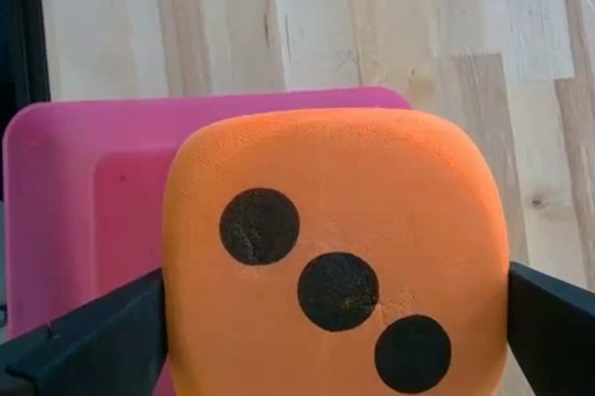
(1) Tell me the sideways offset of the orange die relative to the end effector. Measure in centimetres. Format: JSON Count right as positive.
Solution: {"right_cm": -0.5}
